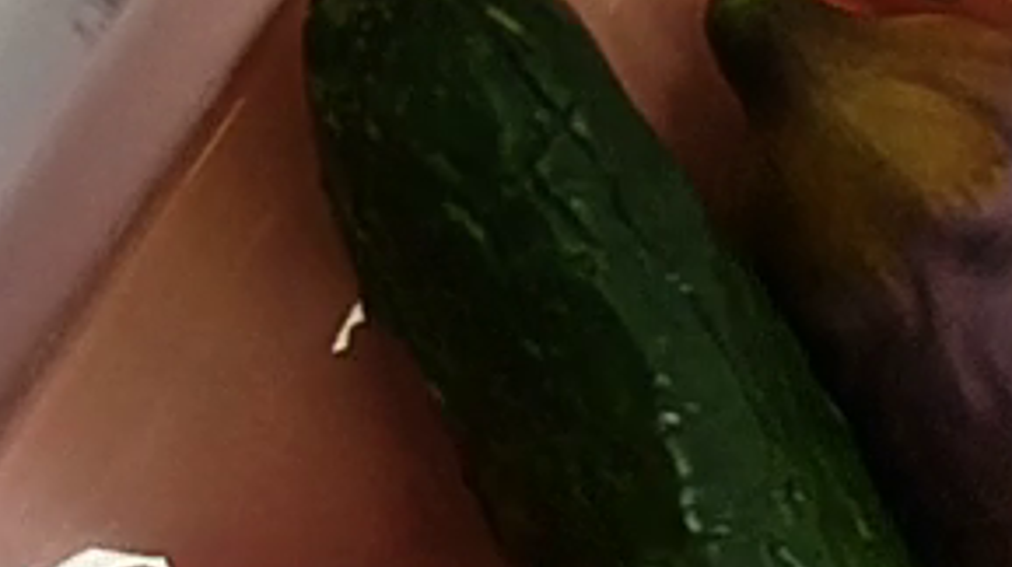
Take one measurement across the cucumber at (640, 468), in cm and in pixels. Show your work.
True size ≈ 3.5 cm
Endpoints: (504, 548), (807, 371)
Apparent size = √((807 - 504)² + (548 - 371)²) = 351 px
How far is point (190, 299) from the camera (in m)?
0.14
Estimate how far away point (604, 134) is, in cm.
10.6
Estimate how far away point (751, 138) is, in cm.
12.6
